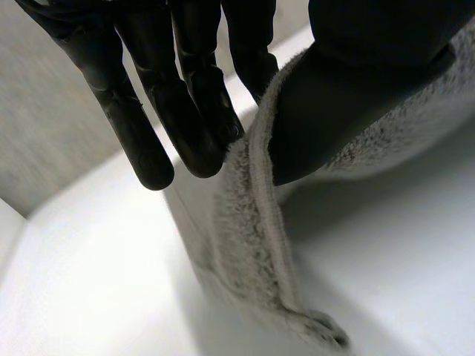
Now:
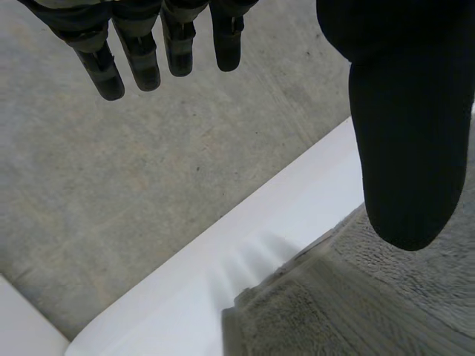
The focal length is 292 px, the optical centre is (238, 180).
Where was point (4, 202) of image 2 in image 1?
out of view
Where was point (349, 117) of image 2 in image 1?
hidden
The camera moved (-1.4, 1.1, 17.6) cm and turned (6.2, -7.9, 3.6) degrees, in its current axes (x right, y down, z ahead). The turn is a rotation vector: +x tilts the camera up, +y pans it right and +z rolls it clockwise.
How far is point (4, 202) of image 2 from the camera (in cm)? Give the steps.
Same point in image 1: out of view, so can't triangulate
Depth by eye ≈ 47.0 cm
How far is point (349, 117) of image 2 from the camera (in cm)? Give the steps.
Same point in image 1: hidden, so can't triangulate
Depth by eye ≈ 59.5 cm
